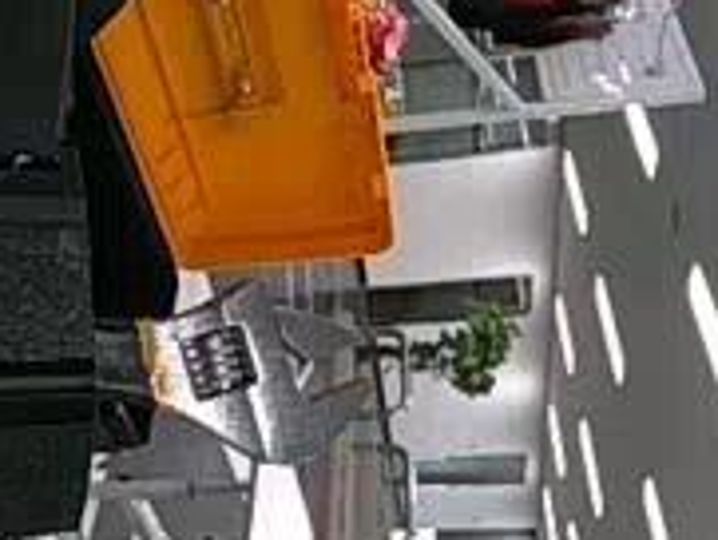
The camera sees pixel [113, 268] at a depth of 67.2 cm.
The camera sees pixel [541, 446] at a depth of 820.8 cm.
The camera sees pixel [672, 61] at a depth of 125.0 cm.
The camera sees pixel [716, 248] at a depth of 555.0 cm.
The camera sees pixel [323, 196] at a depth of 69.3 cm.
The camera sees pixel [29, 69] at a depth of 17.4 cm.
